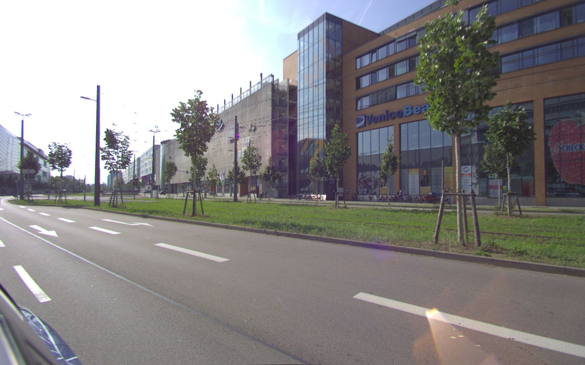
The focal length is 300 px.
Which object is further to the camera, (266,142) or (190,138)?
(266,142)

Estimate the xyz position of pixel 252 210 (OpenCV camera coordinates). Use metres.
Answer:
(-2.77, 2.23, 23.64)

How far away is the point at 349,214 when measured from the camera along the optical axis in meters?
19.3

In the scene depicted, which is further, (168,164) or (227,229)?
(168,164)

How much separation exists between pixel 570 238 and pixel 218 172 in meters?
72.7

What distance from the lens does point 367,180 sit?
1799 inches

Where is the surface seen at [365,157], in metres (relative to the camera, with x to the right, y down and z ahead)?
(11.82, -3.52, 46.12)

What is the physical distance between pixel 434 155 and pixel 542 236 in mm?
29970

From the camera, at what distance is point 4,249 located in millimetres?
7814

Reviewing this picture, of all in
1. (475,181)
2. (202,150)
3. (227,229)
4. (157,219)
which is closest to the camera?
(227,229)

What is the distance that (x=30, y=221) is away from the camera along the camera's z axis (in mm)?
15603

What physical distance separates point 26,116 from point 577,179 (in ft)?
220

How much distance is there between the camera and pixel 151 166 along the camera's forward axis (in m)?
56.0

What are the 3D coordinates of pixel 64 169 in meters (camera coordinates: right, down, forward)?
(-22.08, -1.11, 30.05)

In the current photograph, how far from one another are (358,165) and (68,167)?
36.9 metres

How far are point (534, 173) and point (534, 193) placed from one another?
1.95m

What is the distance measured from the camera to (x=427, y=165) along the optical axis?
38378mm

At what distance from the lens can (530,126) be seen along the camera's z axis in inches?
613

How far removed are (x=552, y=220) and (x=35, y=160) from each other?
48848 mm

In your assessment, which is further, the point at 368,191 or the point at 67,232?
the point at 368,191

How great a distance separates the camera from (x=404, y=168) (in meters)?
40.8

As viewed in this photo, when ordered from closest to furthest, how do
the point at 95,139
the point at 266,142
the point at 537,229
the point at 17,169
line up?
the point at 537,229 < the point at 95,139 < the point at 17,169 < the point at 266,142

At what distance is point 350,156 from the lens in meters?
24.5
